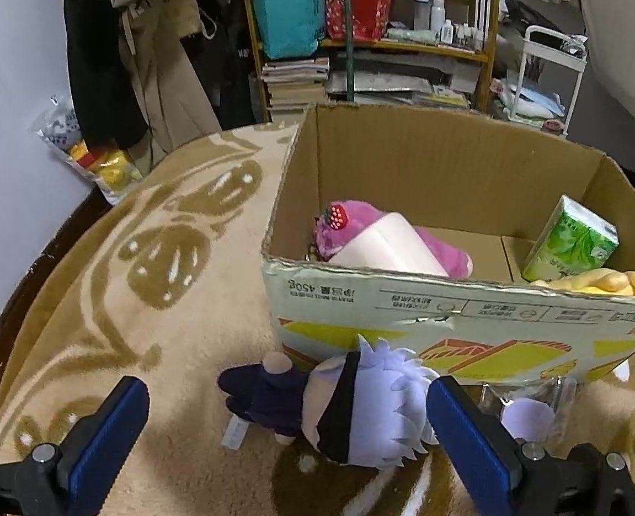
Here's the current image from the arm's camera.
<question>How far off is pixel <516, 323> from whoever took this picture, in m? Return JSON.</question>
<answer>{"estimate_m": 0.128}</answer>
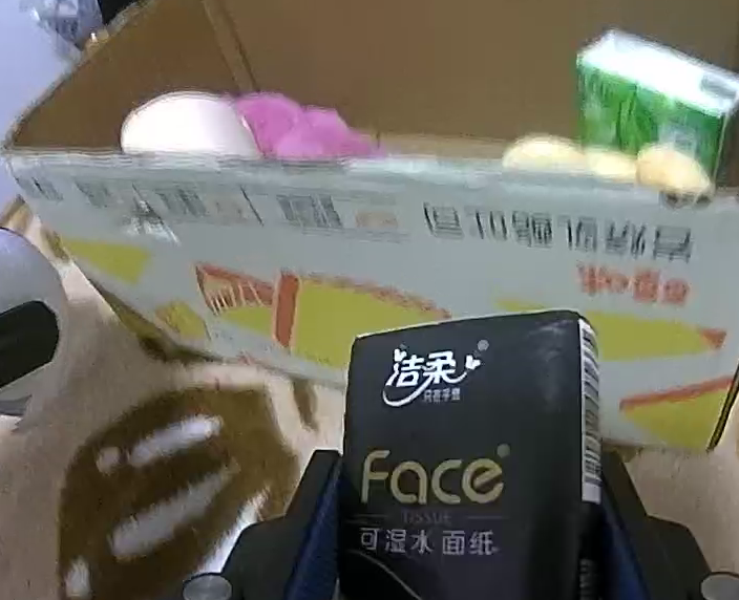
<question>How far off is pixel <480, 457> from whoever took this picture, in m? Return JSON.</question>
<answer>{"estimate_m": 0.098}</answer>
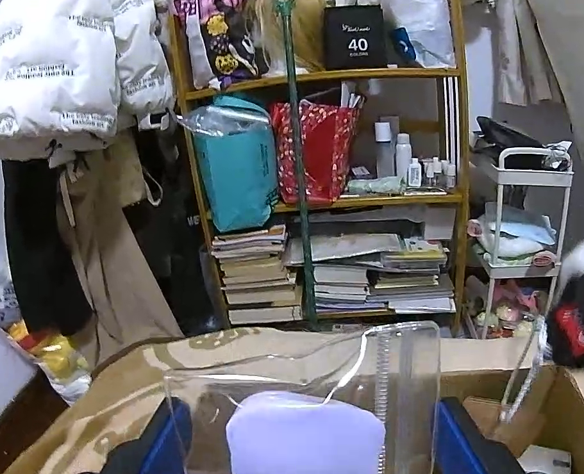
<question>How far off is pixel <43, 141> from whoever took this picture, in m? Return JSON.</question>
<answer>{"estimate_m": 0.645}</answer>
